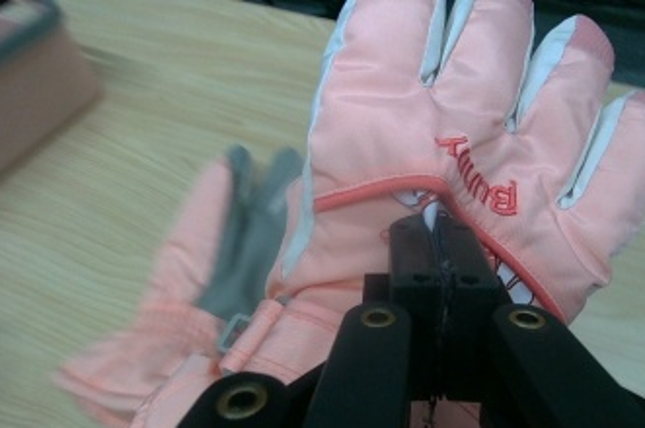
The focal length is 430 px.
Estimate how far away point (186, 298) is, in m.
0.249
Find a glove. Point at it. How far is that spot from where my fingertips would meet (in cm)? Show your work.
Where the fingertips would meet: at (418, 257), depth ≈ 11.2 cm
Glove: at (227, 232), depth ≈ 26.4 cm
Forward = object depth - fingertip depth = 26.4 - 11.2 = 15.2 cm
Right of the fingertips ≈ -10.8 cm
Down from the fingertips ≈ -0.7 cm
Distance = sqrt(forward^2 + right^2 + down^2) = sqrt(15.2^2 + (-10.8)^2 + (-0.7)^2) = 18.7 cm
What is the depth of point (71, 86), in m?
0.385
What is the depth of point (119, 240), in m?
0.321
